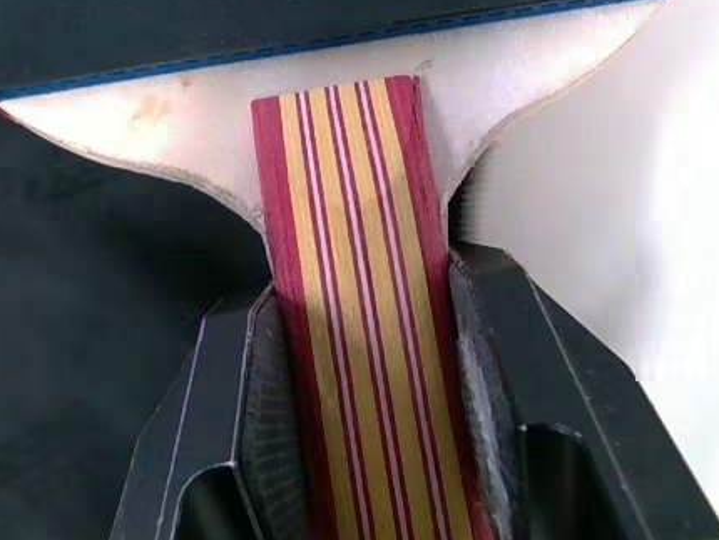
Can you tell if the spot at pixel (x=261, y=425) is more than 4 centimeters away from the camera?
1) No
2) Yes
2

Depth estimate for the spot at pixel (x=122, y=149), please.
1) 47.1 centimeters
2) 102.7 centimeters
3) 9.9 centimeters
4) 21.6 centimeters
3

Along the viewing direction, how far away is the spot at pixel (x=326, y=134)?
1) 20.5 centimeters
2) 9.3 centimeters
2

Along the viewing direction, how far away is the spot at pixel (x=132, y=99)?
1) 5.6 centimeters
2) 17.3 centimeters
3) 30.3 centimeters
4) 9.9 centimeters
4

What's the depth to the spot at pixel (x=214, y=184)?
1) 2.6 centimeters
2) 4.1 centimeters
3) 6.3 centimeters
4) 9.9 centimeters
4

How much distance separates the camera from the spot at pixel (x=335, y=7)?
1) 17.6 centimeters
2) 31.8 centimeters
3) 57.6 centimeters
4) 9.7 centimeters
4

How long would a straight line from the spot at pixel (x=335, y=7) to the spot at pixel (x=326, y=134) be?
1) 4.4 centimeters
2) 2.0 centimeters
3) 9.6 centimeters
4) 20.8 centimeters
2

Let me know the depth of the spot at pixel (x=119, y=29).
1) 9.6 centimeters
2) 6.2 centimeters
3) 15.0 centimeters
1

